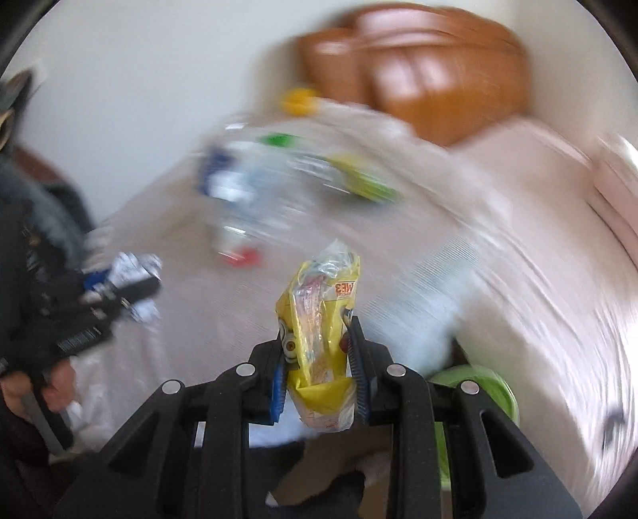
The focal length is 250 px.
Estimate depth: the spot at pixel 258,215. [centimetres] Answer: 34.7 cm.
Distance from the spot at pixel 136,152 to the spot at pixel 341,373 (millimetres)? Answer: 685 mm.
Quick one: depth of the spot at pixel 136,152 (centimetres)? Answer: 46.0 cm.
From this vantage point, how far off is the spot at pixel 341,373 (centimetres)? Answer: 10.0 cm.
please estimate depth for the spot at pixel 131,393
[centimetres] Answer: 23.1 cm.
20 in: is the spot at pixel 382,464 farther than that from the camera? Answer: Yes.
